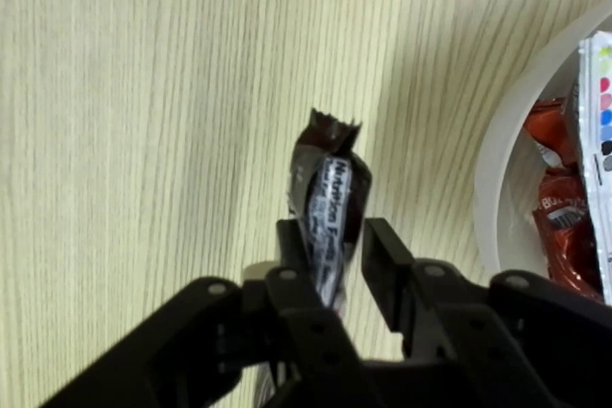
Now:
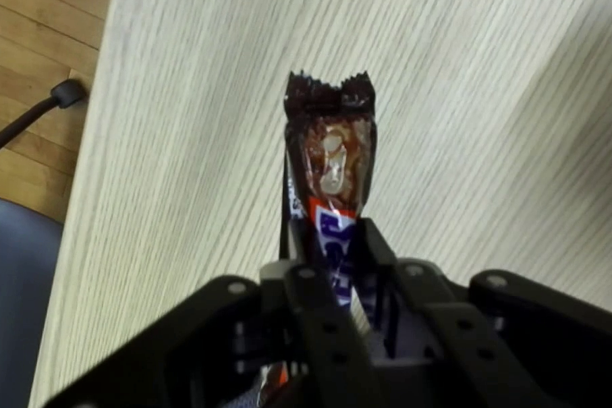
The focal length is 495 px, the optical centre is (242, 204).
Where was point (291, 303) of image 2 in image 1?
on the gripper
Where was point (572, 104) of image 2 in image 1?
[414, 142]
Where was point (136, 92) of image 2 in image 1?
[32, 222]
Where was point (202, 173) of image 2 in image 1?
[109, 282]
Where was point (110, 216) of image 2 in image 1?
[38, 341]
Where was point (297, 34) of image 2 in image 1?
[155, 140]
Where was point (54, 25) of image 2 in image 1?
hidden
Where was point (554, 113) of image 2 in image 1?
[401, 153]
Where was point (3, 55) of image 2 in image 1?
out of view
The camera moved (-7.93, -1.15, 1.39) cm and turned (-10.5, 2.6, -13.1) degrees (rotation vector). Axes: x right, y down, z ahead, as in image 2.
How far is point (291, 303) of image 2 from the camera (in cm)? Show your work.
In image 1: it moves with the camera, so can't triangulate
Estimated depth ≈ 11.5 cm
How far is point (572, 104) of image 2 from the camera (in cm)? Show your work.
In image 1: (414, 142)
Lens distortion: small
With the camera's turn undone = (414, 142) rotated by (10.5, -2.6, 13.1) degrees = (415, 89)
Disparity in x = 415 − 572 = -157 px
Pixels from centre = 415 − 242 = 173 px
Depth = (focal length × move right − pixels from centre × move ahead) / disparity = (495 × (-7.93) − 173 × 1.39) / (-157) = (-3925.35 − 240.47) / (-157) = -4165.82 / (-157) = 26.5 cm
